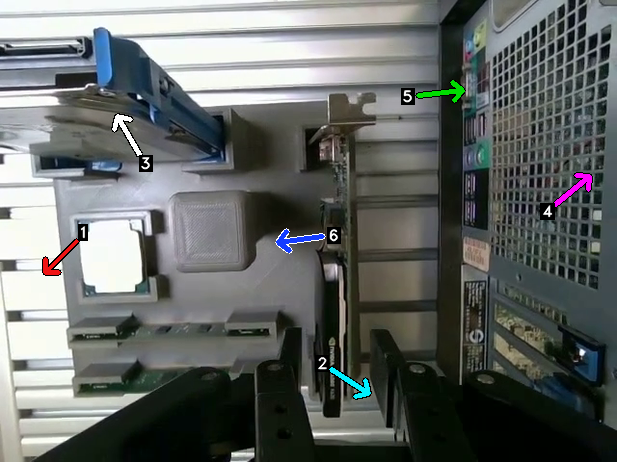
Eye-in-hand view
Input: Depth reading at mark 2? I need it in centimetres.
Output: approximately 29.3 cm
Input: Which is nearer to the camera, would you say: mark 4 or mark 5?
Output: mark 4
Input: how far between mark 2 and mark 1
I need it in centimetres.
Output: approximately 26.5 cm
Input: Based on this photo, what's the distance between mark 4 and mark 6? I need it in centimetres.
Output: approximately 18.6 cm
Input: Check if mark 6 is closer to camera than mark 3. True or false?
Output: false
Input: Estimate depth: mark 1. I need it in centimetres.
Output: approximately 28.7 cm
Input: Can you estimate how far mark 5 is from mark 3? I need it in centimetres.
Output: approximately 20.7 cm
